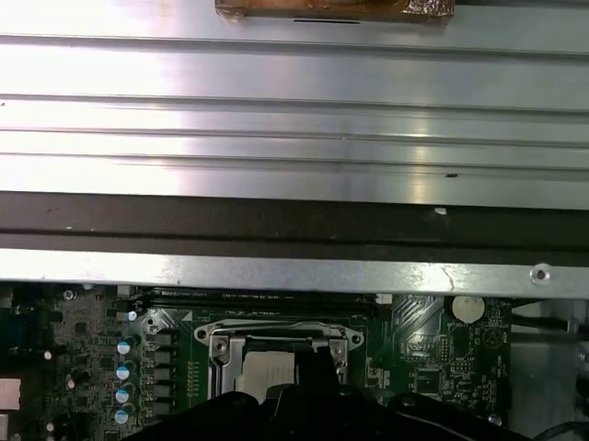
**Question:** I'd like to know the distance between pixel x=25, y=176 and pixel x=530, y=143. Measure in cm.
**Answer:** 35.0 cm

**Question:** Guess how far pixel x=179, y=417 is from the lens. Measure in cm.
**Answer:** 9.3 cm

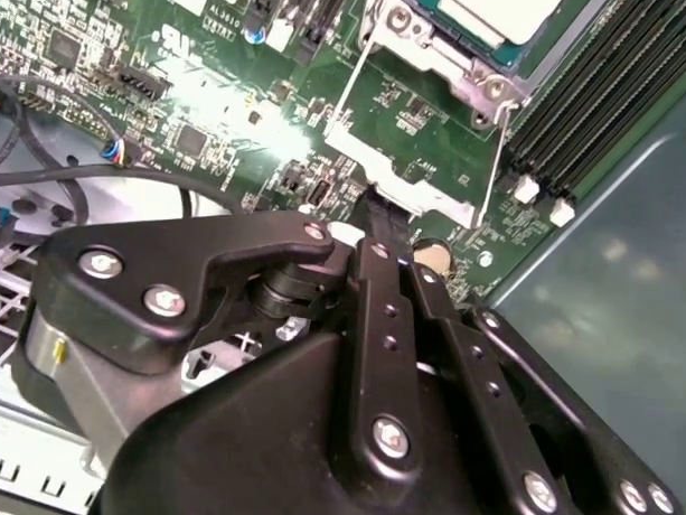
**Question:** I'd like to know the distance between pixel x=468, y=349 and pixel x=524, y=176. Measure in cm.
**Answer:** 11.5 cm

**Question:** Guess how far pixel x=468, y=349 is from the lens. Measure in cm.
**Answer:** 9.4 cm

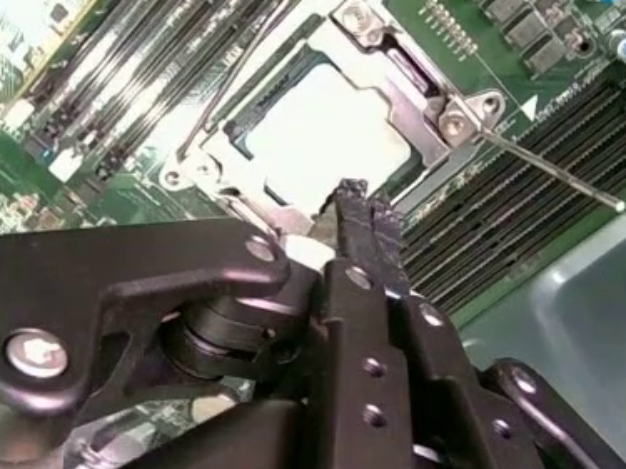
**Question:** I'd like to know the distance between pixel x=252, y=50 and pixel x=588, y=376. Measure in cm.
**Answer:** 14.4 cm

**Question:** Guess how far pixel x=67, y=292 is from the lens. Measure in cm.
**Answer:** 8.0 cm

